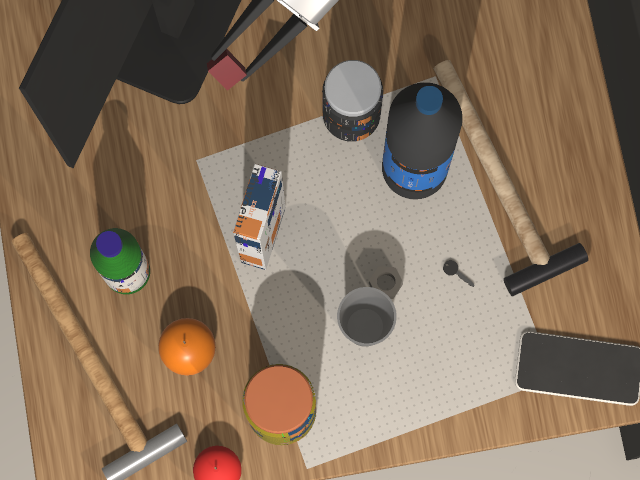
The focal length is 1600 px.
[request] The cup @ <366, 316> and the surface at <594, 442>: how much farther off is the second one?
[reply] 90 cm
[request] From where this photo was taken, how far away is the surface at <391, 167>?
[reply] 202 cm
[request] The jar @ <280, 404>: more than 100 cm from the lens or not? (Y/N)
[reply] Y
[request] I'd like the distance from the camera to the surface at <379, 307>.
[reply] 205 cm
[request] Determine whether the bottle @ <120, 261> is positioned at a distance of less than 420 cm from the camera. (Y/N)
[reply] Y
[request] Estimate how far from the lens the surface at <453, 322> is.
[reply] 208 cm
